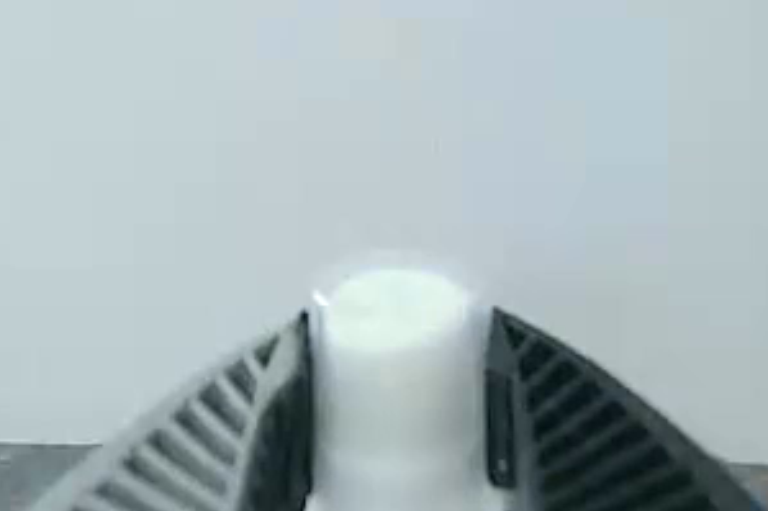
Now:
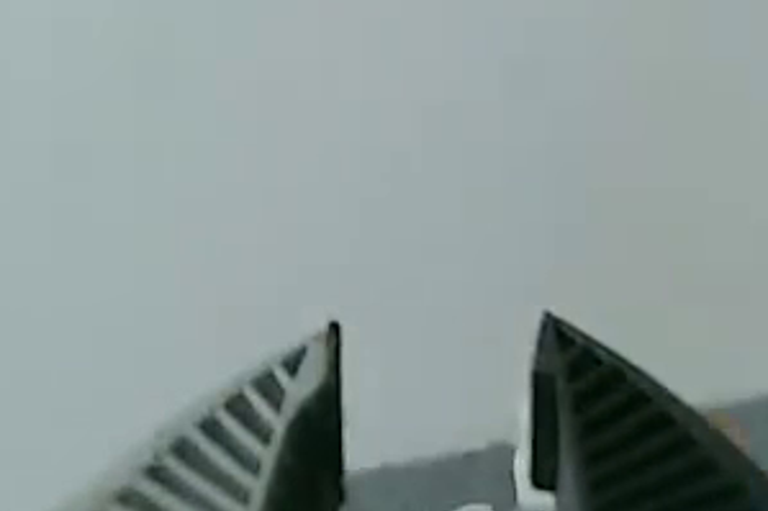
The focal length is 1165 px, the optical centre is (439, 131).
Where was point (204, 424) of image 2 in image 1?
on the gripper
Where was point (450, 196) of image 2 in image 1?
[728, 189]
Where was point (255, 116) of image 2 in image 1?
[522, 74]
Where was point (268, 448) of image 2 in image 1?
on the gripper
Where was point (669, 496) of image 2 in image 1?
on the gripper
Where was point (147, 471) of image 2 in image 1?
on the gripper
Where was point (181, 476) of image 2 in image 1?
on the gripper
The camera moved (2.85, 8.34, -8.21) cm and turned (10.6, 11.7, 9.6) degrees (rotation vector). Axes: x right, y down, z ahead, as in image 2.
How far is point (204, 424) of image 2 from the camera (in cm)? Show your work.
Match in image 1: it moves with the camera, so can't triangulate
Estimated depth ≈ 10.5 cm
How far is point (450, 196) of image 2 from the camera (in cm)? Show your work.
Match in image 1: (728, 189)
Lens distortion: small
With the camera's turn undone = (728, 189) rotated by (-10.6, -11.7, -9.6) degrees = (512, 375)
Shift in y = 375 - 196 = 179 px
Pixels from centre = 375 - 131 = 244 px
Depth = (focal length * move down - pixels from centre * move ahead) / shift = (1165 * 8.34 - 244 * (-8.21)) / 179 = (9716.1 - (-2003.24)) / 179 = 11719.34 / 179 = 65.5 cm
